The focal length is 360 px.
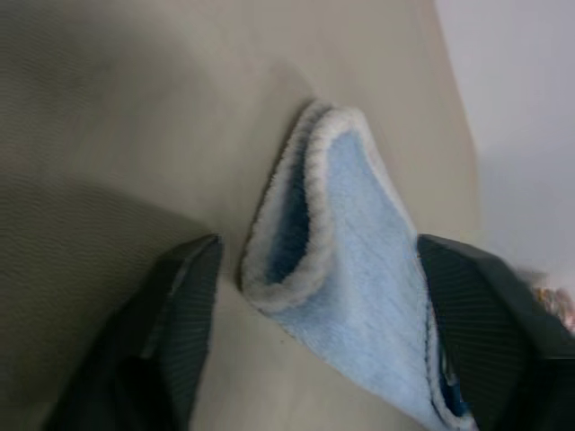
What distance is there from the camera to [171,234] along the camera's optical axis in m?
0.09

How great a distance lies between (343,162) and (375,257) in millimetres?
55

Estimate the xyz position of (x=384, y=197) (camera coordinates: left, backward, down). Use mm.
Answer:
(-50, -185, -11)

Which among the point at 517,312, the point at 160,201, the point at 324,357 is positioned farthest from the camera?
the point at 324,357

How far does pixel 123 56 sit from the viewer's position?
80 mm

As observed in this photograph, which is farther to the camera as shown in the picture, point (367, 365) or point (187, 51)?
point (367, 365)

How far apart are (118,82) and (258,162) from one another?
0.159 ft

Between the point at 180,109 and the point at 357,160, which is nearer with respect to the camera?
the point at 180,109

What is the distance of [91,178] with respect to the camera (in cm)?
7.4

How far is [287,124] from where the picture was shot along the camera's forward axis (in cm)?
13.3

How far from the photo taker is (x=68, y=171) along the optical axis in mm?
70

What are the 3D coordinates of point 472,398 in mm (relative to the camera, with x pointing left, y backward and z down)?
(-38, -72, 37)

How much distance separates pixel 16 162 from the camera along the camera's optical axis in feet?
0.21

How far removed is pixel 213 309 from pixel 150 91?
0.182 feet

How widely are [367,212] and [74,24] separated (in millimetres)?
131

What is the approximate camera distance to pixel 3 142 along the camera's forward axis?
0.06 metres

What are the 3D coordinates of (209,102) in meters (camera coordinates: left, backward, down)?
(0.022, -0.101, -0.033)

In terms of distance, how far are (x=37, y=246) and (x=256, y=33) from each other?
0.322 ft

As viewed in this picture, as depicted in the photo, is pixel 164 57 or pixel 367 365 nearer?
pixel 164 57

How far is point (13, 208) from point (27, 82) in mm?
24

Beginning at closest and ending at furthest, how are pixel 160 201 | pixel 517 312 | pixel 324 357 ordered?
pixel 517 312 → pixel 160 201 → pixel 324 357

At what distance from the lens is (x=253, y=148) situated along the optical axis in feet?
0.38

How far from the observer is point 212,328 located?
0.304 feet
